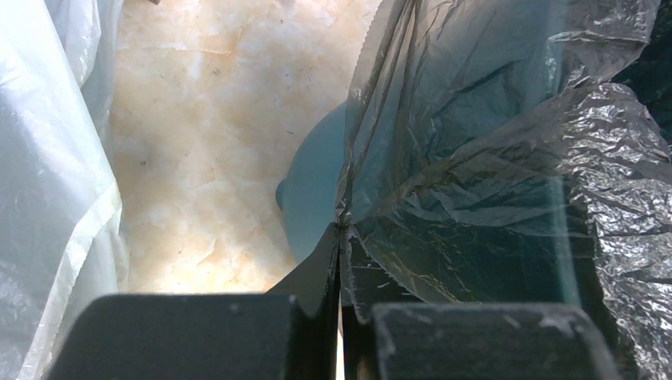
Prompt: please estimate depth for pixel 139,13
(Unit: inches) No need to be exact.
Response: Approximately 12 in.

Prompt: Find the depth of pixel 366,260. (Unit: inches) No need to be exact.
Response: Approximately 4 in.

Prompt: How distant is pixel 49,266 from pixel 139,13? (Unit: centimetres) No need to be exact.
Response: Approximately 23 cm.

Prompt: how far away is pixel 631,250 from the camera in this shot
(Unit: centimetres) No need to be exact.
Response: Approximately 9 cm.

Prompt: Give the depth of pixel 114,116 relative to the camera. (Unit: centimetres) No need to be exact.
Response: Approximately 28 cm.

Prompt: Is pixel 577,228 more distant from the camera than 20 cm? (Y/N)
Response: N.

